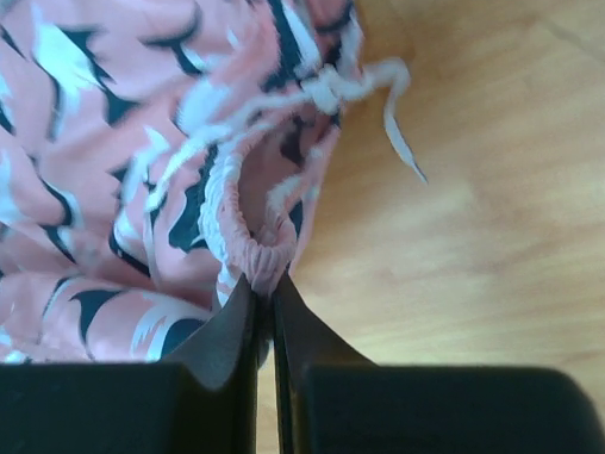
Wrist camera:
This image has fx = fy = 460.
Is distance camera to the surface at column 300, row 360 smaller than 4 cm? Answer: no
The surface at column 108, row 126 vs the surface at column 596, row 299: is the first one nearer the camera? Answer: no
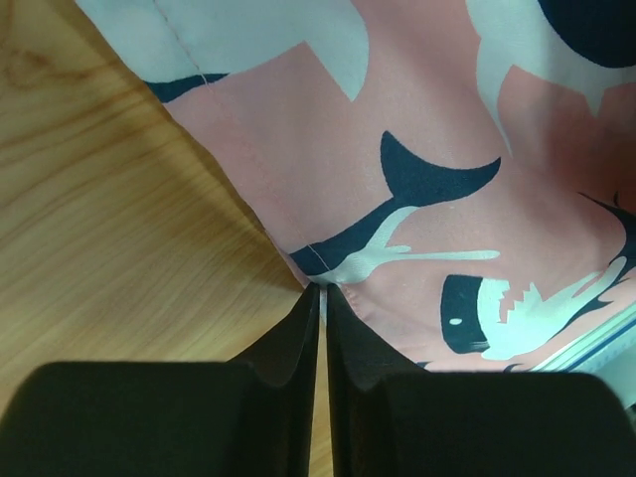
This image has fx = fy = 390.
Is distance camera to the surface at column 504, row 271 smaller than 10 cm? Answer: no
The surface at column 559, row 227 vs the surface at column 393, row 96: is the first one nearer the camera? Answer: no
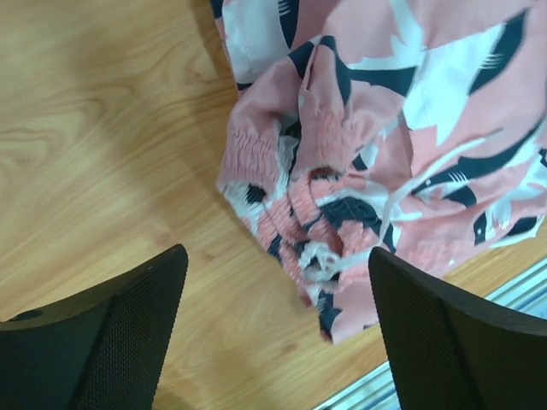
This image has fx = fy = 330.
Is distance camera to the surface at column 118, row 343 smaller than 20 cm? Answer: yes
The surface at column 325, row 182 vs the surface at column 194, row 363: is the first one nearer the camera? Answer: yes
